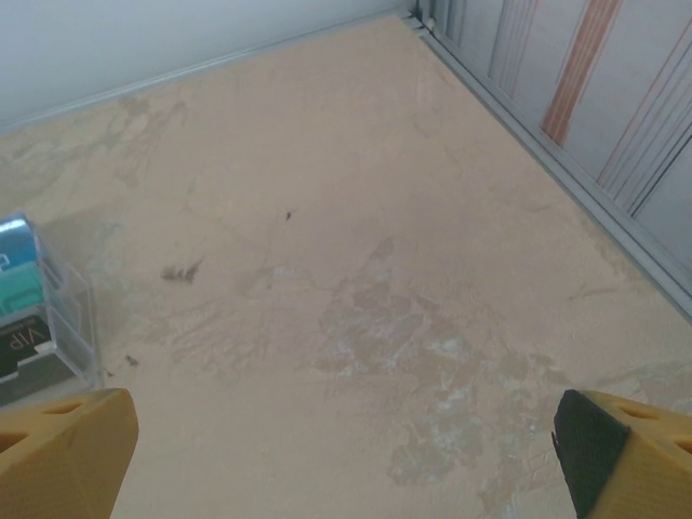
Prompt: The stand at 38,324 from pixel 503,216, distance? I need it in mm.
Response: approximately 341 mm

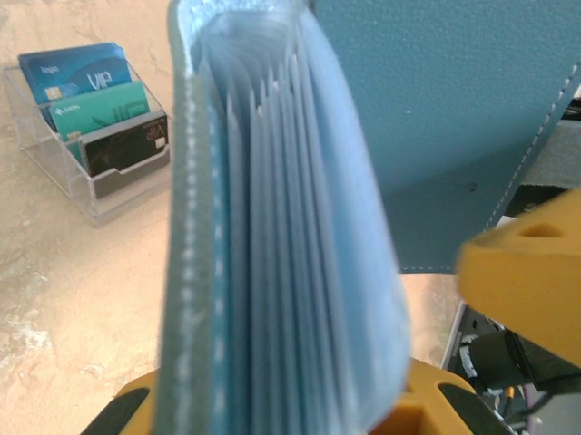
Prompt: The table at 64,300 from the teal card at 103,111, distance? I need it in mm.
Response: approximately 156 mm

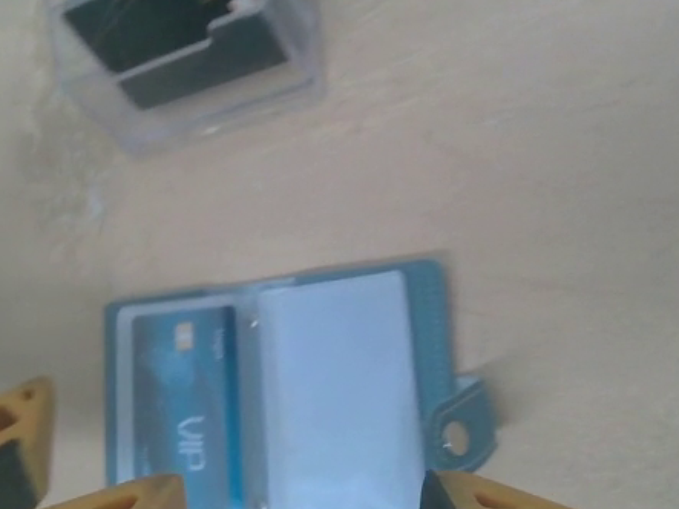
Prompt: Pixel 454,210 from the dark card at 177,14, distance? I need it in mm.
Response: approximately 135 mm

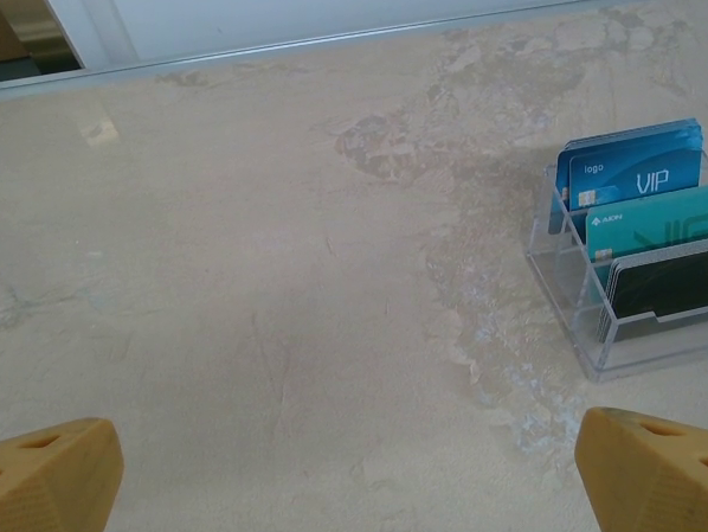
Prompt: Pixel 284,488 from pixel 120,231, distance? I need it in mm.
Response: approximately 225 mm

